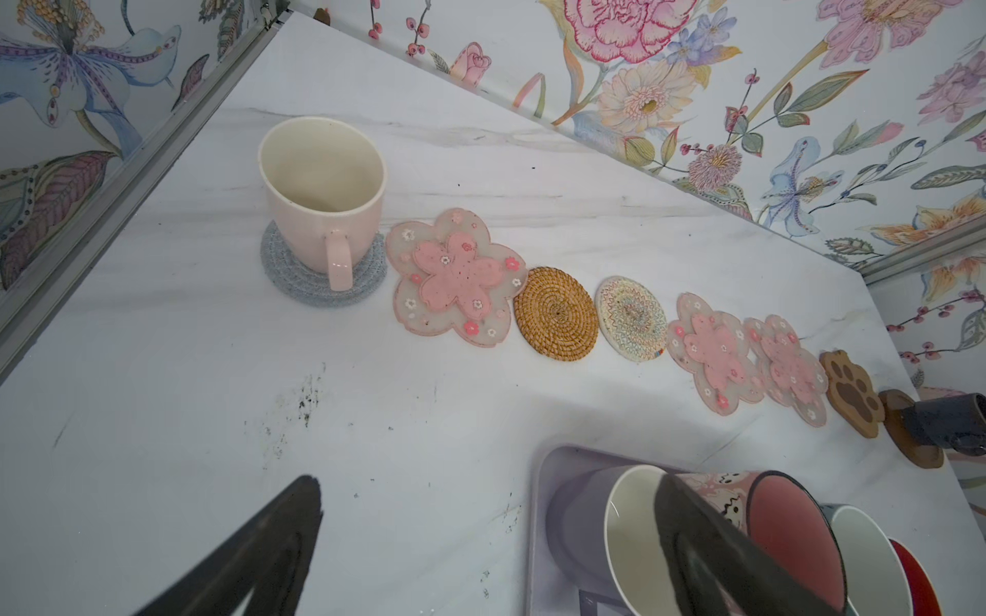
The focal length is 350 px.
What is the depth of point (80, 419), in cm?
22.3
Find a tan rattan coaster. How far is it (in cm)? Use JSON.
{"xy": [552, 304], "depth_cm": 39.3}
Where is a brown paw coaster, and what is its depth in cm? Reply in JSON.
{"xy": [854, 399], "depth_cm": 51.5}
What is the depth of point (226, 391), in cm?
25.6
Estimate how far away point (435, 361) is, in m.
0.321
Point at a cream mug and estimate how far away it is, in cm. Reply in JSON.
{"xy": [323, 168], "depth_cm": 27.5}
